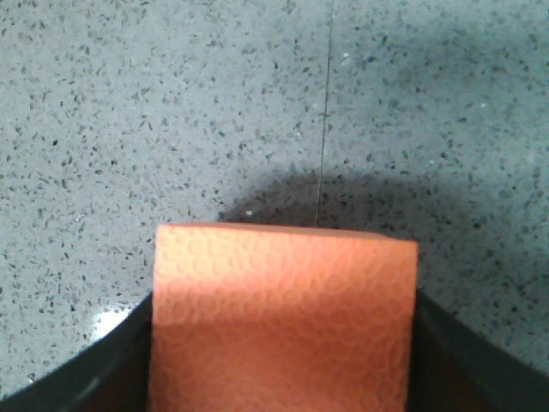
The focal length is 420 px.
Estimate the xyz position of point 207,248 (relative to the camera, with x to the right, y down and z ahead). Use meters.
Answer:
(-0.014, 0.011, 0.091)

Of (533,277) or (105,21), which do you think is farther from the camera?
(105,21)

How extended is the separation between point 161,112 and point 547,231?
0.149m

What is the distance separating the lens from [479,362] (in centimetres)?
7.1

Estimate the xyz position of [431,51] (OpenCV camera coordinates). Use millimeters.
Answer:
(59, -54, 158)

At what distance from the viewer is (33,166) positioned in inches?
6.82

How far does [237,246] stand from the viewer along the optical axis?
0.298 feet

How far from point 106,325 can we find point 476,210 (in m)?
0.145

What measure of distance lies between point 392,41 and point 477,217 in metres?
0.072

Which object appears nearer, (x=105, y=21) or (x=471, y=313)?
(x=471, y=313)

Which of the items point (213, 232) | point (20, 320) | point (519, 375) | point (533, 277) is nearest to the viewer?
point (519, 375)

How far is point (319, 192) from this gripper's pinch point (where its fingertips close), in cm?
5.6

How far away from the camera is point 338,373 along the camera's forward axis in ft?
0.289

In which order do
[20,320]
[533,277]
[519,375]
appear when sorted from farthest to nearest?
[20,320] > [533,277] > [519,375]

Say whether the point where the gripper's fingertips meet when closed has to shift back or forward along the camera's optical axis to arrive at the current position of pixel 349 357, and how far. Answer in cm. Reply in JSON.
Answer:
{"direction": "back", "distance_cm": 2.8}

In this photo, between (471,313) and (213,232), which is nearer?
(213,232)

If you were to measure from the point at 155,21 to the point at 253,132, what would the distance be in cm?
6.1

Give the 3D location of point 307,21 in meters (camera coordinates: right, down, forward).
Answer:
(0.014, -0.068, 0.164)

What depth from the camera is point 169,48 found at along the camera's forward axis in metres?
0.170

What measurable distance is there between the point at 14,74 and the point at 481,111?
18.5 cm

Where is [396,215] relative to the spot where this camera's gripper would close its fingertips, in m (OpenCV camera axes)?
(0.043, -0.025, 0.039)

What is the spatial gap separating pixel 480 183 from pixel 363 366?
0.103 meters

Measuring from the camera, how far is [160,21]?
0.561 ft

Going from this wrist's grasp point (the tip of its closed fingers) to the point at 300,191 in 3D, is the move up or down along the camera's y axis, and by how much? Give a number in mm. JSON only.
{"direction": "up", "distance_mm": 34}

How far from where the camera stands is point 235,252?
9.1 centimetres

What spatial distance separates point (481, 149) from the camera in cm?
15.3

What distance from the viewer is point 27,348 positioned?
168mm
